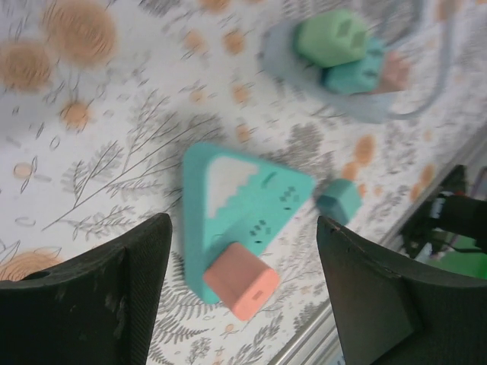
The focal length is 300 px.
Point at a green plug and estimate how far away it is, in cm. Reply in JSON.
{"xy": [331, 36], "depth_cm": 21.8}
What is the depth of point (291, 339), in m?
0.371
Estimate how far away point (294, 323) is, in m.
0.368
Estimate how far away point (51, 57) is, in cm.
18.7
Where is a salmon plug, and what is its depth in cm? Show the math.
Position in the image: (241, 282)
Endpoints: (216, 259), (265, 302)
Size in pixels = √((265 - 216)² + (302 - 259)²) = 65 px
Physical size ≈ 4.9 cm
Depth = focal length × physical size / size in pixels = 300 × 4.9 / 65 = 22.6 cm
